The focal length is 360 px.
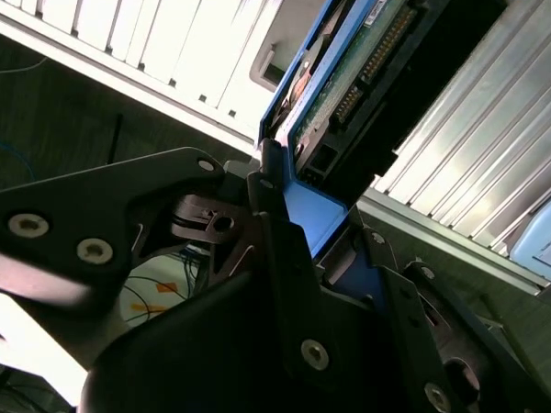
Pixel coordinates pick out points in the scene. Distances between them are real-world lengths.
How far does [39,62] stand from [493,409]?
59.98 inches

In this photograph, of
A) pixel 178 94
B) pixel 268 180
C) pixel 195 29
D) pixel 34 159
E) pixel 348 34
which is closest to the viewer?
pixel 268 180

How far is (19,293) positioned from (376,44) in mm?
115

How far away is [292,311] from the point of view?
74 millimetres

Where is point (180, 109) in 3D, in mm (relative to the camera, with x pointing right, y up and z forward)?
(-119, 121, 454)

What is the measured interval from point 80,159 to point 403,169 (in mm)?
1315

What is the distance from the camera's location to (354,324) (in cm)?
8.8

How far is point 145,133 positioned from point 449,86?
45.06 inches

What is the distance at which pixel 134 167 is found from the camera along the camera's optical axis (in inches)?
3.75

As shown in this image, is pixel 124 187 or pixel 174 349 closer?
pixel 174 349

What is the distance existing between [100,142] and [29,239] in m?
1.461

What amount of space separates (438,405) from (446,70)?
0.090 m

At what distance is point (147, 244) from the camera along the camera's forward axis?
101 millimetres

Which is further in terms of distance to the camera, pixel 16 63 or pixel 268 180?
pixel 16 63

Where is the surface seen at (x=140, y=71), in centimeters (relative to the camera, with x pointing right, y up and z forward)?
(-16.1, 16.2, 43.3)

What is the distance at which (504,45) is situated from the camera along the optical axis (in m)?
0.409

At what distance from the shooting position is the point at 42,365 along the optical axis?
7.1 centimetres

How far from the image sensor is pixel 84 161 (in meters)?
1.411

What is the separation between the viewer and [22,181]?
4.818ft

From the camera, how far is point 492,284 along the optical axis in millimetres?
1662

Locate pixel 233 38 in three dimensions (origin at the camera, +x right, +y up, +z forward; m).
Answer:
(-0.047, 0.191, 0.411)

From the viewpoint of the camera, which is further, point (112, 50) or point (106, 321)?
point (112, 50)

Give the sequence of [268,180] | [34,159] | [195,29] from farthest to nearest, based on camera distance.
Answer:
[34,159] > [195,29] > [268,180]
